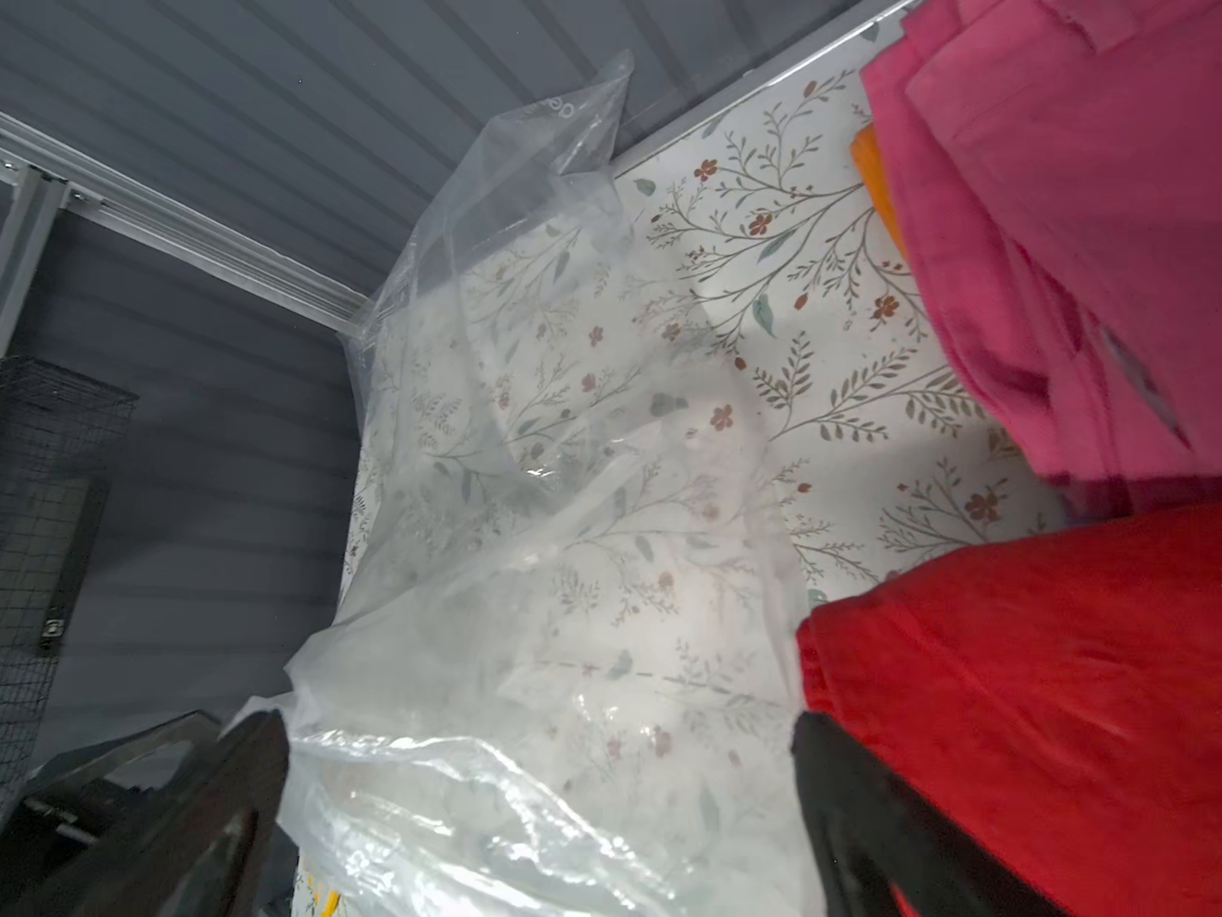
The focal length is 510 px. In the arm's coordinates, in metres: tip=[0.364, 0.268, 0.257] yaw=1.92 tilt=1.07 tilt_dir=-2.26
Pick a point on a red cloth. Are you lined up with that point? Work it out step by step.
Red cloth: pixel (1067, 679)
Spot straight below the gripper: (881, 709)
Offset right in the picture ≈ 0.073 m
Offset up in the picture ≈ 0.013 m
Picture right, in the arm's axes = (cos(yaw), sin(yaw)) = (cos(1.92), sin(1.92)) = (-0.342, 0.940)
Picture up, in the arm's axes = (-sin(yaw), cos(yaw)) = (-0.940, -0.342)
Move = offset right × picture right + offset up × picture up = 0.073 × (-0.342, 0.940) + 0.013 × (-0.940, -0.342) = (-0.037, 0.064) m
New position = tip + move = (0.364, 0.268) + (-0.037, 0.064) = (0.327, 0.332) m
Length of the move = √((-0.037)² + 0.064²) = 0.074 m
Lined up (within 0.02 m)? 0.074 ≥ 0.02, so no
